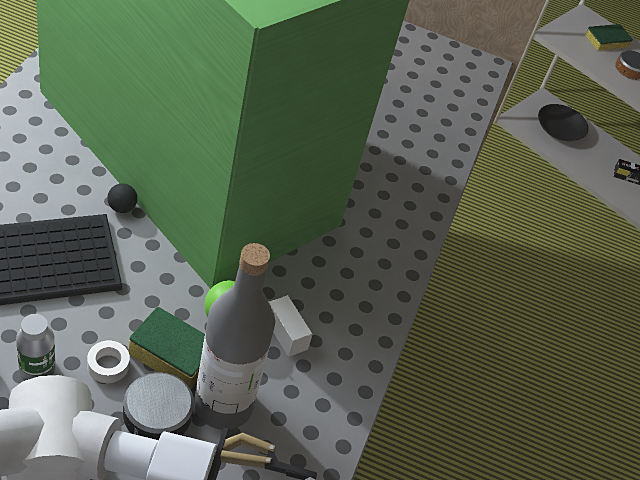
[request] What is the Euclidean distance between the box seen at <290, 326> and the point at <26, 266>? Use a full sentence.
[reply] The real-world distance between the box seen at <290, 326> and the point at <26, 266> is approximately 0.36m.
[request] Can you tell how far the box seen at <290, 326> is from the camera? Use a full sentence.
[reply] The camera sees the box seen at <290, 326> at a depth of 1.27m.
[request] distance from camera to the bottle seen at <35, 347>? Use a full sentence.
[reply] Along the camera's viewing axis, the bottle seen at <35, 347> is 1.14m out.
